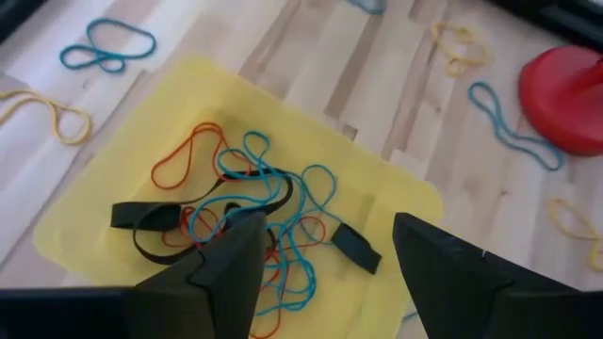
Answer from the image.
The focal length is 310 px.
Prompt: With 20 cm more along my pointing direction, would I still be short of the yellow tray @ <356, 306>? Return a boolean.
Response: False

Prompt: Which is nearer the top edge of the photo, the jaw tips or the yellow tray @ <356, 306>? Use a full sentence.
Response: The jaw tips are nearer the top of the photo than the yellow tray @ <356, 306>.

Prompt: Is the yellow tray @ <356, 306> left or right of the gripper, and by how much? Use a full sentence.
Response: The side-to-side move that centers the gripper on the yellow tray @ <356, 306> is 3.8 cm to the right.

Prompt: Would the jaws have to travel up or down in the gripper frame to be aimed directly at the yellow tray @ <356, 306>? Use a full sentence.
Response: In the end effector's frame, the vertical direction toward the yellow tray @ <356, 306> is down.

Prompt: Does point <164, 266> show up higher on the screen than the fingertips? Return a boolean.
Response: False.

